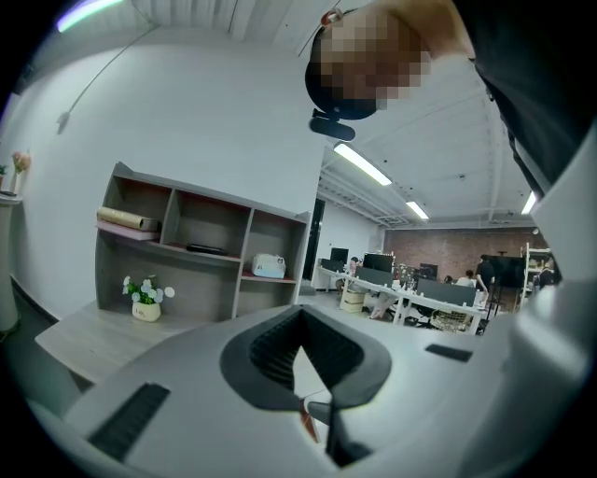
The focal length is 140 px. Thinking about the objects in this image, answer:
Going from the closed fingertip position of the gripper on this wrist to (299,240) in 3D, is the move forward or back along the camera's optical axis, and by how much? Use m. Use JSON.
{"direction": "forward", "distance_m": 0.516}

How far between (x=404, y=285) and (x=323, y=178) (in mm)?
2433

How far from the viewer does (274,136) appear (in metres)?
0.63

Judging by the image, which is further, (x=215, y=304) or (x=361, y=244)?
(x=361, y=244)

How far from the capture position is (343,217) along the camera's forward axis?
383.3 cm

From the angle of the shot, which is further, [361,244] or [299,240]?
[361,244]

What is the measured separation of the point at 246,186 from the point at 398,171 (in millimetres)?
2699

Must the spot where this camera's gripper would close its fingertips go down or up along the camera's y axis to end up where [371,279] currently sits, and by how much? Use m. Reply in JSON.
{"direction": "down", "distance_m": 0.609}

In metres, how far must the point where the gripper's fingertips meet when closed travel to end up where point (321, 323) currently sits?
0.03

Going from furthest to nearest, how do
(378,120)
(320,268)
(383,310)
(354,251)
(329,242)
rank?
(354,251) → (329,242) → (320,268) → (383,310) → (378,120)

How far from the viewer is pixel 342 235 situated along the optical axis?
3.81 meters

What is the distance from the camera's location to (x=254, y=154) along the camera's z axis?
1.922 feet

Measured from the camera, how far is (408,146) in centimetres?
147.0

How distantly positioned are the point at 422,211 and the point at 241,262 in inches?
147.82

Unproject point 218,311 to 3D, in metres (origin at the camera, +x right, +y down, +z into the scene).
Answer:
(-0.354, 0.313, 0.527)

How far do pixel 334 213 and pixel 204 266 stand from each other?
3.56m

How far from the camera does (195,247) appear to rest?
1.325ft

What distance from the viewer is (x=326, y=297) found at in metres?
3.08

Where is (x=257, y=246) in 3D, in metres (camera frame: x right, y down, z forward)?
(-0.185, 0.031, 0.607)

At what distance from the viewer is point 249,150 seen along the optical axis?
574 mm

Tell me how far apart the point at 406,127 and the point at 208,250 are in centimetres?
228.9

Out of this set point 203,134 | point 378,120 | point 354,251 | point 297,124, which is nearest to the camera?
point 203,134

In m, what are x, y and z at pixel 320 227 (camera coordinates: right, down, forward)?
(0.522, -0.318, 3.519)

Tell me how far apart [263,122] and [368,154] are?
6.624 ft

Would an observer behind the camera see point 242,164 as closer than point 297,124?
Yes

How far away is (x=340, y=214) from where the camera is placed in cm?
378.5

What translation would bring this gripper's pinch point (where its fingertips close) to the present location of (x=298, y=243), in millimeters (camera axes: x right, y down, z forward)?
(-12, -38, 519)
